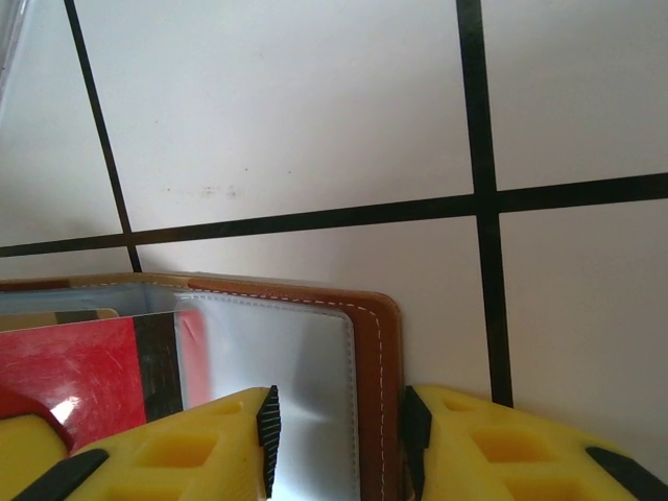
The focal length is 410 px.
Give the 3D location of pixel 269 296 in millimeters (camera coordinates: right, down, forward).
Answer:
(-16, 10, 101)

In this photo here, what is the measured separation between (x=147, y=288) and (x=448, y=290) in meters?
0.086

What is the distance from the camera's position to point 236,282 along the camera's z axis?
0.106m

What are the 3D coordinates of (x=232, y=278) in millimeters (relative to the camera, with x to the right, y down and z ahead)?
(-26, 6, 107)

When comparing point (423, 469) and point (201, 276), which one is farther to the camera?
point (201, 276)

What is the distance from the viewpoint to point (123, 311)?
11.7cm

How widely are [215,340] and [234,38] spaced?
74 millimetres

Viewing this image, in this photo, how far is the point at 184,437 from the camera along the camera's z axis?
0.232 feet

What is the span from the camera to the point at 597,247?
0.068 metres

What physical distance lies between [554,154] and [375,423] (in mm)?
67

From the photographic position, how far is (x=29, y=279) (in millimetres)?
148

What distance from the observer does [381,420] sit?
93 millimetres

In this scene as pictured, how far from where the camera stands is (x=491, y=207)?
7.4 centimetres

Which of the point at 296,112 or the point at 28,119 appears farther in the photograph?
the point at 28,119

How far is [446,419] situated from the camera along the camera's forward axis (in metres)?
0.074

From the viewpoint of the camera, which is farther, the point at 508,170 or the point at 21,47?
the point at 21,47
